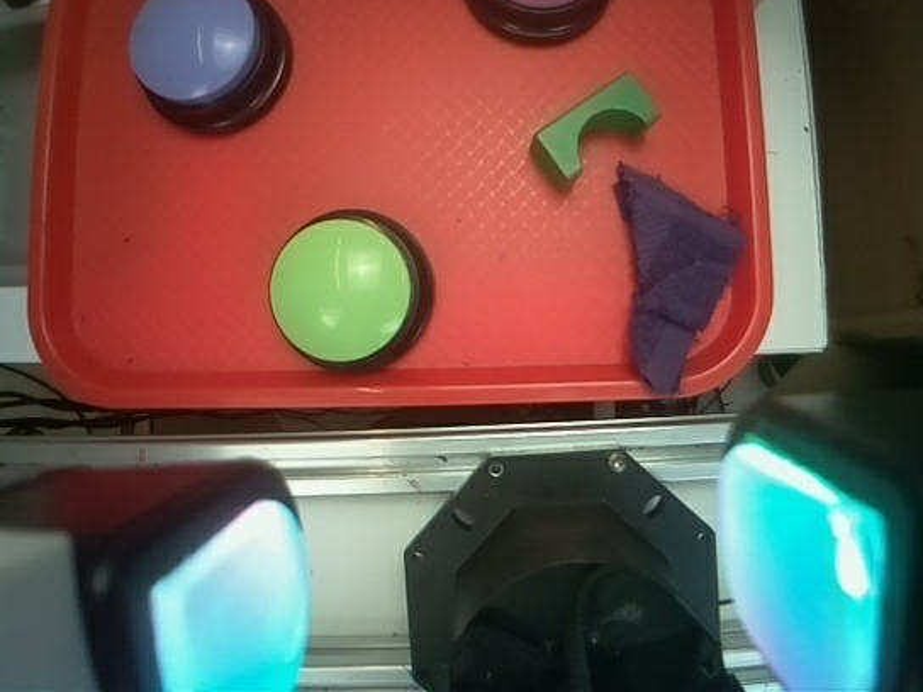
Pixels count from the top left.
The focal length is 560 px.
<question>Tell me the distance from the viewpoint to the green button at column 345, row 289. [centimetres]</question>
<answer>Estimated at 27.1 centimetres.</answer>
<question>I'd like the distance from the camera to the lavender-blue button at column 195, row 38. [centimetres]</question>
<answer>Roughly 27.8 centimetres.</answer>
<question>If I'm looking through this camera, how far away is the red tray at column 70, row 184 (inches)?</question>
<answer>I'd estimate 11.8 inches.</answer>
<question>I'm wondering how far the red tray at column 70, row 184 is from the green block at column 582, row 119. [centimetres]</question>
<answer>It comes to 28.9 centimetres.</answer>
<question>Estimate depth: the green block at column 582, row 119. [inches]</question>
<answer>11.1 inches, roughly.</answer>
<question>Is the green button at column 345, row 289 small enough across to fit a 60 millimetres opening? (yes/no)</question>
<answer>no</answer>
